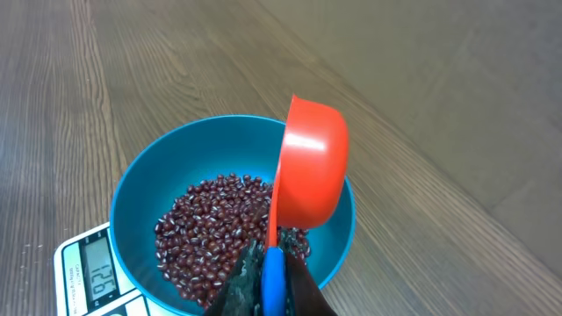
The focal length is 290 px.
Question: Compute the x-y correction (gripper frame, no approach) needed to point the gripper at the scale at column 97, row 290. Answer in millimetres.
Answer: Left: 149 millimetres; down: 124 millimetres.

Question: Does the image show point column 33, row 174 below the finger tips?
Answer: No.

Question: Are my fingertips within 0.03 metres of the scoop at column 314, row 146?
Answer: No.

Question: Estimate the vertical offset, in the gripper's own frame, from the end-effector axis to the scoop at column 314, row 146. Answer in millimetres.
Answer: Up: 27 millimetres.

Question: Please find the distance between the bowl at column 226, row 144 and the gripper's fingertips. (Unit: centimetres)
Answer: 19.0 centimetres.

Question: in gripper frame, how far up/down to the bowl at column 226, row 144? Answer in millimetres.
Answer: Down: 31 millimetres.

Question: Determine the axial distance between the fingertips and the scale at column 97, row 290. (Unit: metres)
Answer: 0.092 metres.

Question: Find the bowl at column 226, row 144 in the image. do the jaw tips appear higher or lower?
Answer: Lower.

